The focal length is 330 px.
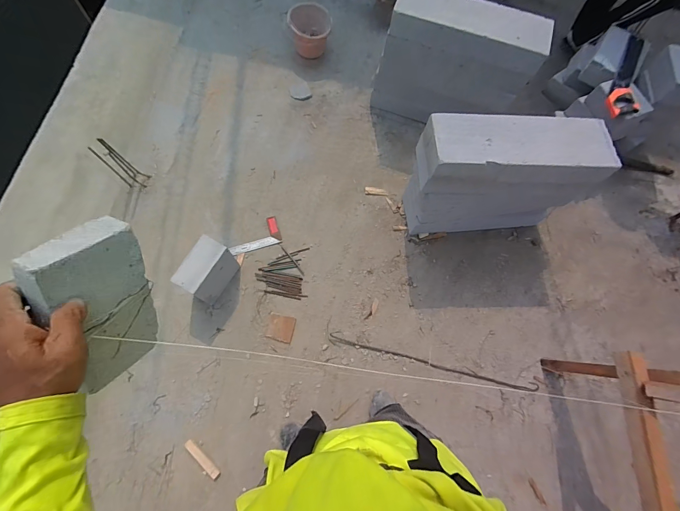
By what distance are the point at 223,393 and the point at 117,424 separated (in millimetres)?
382

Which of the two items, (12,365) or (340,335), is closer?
(12,365)

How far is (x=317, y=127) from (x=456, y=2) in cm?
77.1

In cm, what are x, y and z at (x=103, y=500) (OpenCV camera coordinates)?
(-83.2, 86.1, 117.6)

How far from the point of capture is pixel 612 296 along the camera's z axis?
1.419m

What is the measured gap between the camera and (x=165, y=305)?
131.6 centimetres

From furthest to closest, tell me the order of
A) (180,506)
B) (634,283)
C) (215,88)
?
1. (215,88)
2. (634,283)
3. (180,506)

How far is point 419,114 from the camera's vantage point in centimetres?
167.6

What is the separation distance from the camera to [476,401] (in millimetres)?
1275

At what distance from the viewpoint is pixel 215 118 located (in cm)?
166.6

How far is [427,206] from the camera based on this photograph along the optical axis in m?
1.304

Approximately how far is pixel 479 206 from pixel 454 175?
0.946 ft

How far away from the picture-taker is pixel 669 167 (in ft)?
5.692

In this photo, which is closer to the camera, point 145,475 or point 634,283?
point 145,475

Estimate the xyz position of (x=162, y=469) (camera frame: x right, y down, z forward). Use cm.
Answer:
(-62.7, 75.6, 118.5)

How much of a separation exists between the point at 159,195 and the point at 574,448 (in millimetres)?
1969

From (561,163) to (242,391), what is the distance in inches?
52.81

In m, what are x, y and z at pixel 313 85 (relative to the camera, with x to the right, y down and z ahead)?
(-0.146, -0.924, 1.816)

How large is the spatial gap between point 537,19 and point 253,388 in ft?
5.950

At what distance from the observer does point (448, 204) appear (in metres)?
1.290

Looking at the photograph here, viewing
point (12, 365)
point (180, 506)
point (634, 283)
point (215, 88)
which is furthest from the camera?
point (215, 88)

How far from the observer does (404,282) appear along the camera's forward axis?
1.423 m

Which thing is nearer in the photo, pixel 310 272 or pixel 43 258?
pixel 43 258
